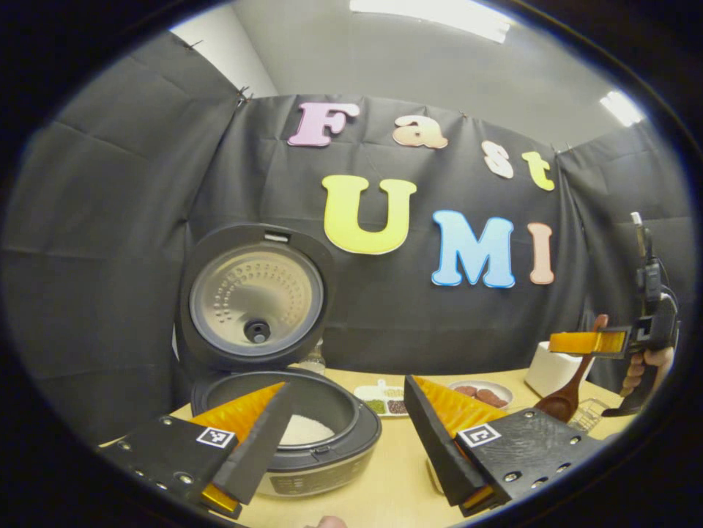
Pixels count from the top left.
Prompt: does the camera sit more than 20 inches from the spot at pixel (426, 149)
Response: yes

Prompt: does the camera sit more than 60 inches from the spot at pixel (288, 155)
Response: no

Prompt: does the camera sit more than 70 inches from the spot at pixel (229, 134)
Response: no

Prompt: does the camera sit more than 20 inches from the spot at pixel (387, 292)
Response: yes

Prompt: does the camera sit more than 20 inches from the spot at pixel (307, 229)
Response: yes

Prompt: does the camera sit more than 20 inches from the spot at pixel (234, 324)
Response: no

